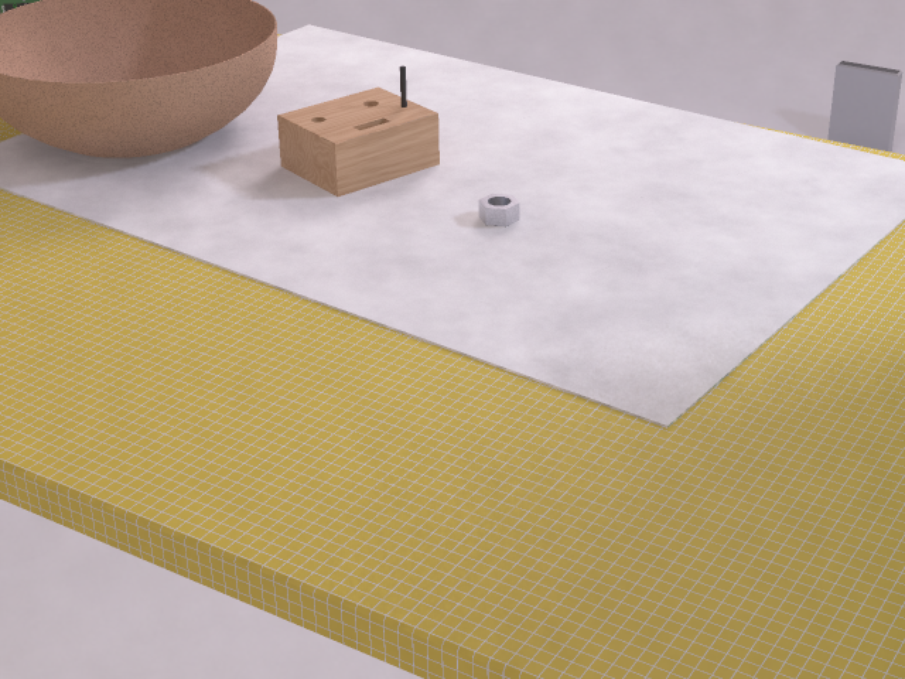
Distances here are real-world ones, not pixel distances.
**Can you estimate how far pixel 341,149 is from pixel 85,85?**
19.1 cm

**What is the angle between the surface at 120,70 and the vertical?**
50°

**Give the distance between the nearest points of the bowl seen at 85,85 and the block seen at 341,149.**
3.8 cm

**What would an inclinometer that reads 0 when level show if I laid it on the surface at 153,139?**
45°

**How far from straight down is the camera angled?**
61°

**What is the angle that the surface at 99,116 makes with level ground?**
74°

